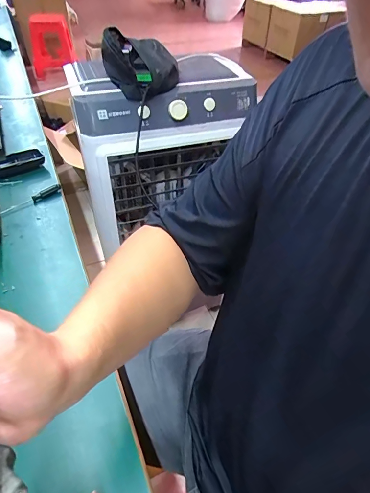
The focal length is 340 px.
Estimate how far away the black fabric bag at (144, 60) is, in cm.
72.8
